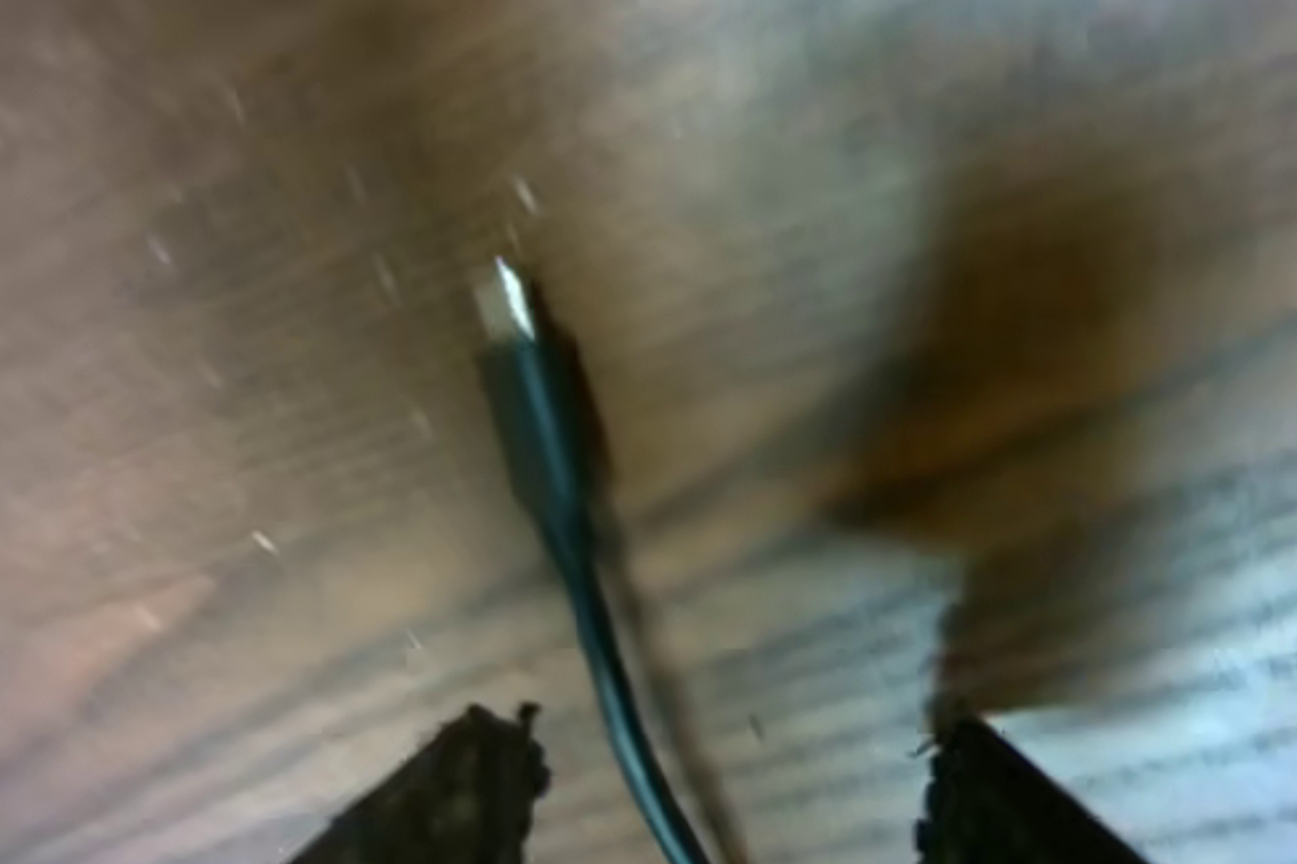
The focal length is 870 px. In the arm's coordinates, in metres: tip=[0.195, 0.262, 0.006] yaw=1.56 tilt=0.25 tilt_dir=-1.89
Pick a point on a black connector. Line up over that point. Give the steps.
Black connector: at (530, 365)
Spot straight below the gripper: (771, 670)
Gap right in the image ~ -0.028 m
Gap up in the image ~ 0.040 m
Image right, in the arm's axes = (cos(yaw), sin(yaw)) = (cos(1.56), sin(1.56)) = (0.011, 1.000)
Image up, in the arm's axes = (-sin(yaw), cos(yaw)) = (-1.000, 0.011)
Move = gap right * image right + gap up * image up = -0.028 * (0.011, 1.000) + 0.040 * (-1.000, 0.011) = (-0.040, -0.028) m
Target = tip + move = (0.195, 0.262) + (-0.040, -0.028) = (0.155, 0.234) m
Length of the move = sqrt((-0.040)**2 + (-0.028)**2) = 0.049 m
Lined up before moving (within 0.02 m)? 0.049 >= 0.02, so no
